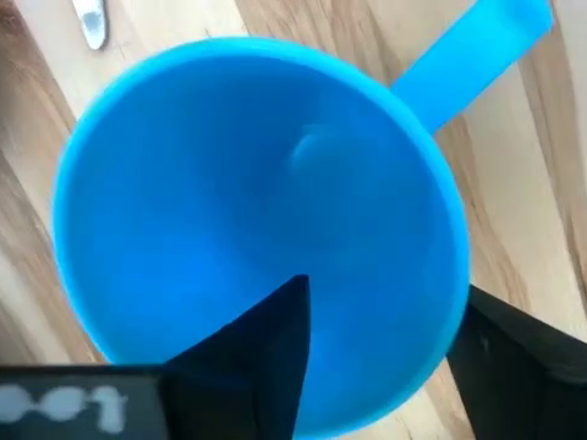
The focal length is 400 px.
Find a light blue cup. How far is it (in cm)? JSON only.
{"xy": [256, 171], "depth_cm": 14.6}
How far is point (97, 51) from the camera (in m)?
0.166
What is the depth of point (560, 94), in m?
0.150
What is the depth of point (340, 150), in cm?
14.9
